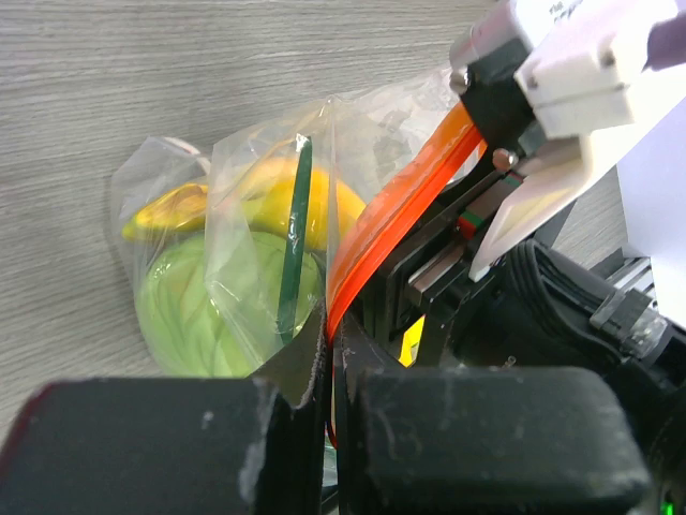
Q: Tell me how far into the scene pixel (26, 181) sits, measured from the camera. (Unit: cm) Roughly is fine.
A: 21
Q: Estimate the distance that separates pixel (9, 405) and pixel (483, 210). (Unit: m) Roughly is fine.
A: 0.23
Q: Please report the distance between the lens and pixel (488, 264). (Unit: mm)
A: 131
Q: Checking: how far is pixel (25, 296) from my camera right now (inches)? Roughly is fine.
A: 8
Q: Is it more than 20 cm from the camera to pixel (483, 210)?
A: no
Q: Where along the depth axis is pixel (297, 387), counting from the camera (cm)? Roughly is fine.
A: 8
